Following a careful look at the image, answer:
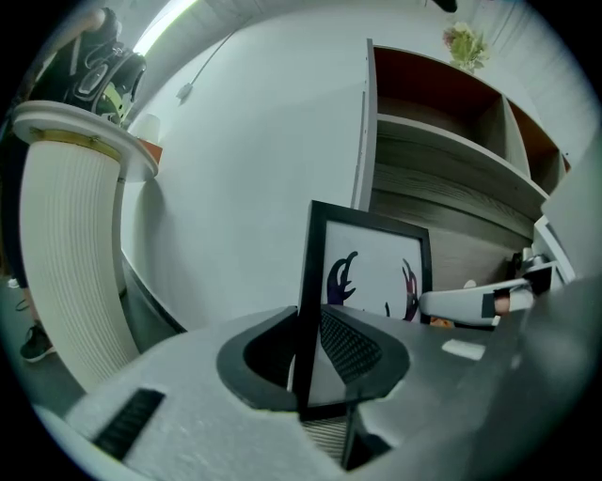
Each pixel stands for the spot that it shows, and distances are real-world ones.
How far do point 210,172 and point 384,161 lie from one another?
0.440 metres

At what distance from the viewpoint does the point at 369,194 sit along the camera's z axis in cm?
14.5

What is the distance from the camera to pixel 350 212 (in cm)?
12.5

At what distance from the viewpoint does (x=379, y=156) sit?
0.214 meters

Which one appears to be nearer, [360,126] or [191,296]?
[360,126]

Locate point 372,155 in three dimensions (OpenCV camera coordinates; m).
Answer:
(0.079, -0.097, 0.141)

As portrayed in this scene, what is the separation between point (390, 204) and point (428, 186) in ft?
0.287

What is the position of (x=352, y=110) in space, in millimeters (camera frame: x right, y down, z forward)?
(66, -180, 151)

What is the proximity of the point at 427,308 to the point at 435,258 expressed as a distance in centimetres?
18.8

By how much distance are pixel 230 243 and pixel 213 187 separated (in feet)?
0.553

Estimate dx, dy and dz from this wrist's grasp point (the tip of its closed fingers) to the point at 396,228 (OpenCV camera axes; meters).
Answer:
(0.086, -0.064, 0.020)

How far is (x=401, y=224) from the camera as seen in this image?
131 millimetres

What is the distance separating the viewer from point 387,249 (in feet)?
0.416

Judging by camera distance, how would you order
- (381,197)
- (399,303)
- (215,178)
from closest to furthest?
1. (399,303)
2. (381,197)
3. (215,178)

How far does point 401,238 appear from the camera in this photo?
0.130 metres

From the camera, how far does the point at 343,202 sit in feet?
0.544

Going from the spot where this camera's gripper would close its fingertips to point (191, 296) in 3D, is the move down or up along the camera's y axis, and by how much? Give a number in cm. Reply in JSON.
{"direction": "down", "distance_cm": 16.1}

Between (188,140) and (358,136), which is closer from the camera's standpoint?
(358,136)

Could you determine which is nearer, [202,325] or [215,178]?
[215,178]

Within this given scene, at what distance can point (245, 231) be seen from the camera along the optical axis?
0.292 m

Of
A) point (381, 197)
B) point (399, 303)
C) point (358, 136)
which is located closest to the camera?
point (399, 303)

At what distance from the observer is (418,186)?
0.222 m

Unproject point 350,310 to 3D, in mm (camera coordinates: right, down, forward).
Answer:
(31, 48, 87)

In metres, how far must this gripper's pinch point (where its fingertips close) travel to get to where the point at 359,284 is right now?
0.044

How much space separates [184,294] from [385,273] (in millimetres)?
662

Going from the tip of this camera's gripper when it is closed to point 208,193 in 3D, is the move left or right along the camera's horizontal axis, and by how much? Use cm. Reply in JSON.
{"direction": "left", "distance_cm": 28.3}

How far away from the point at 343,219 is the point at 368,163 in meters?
0.079
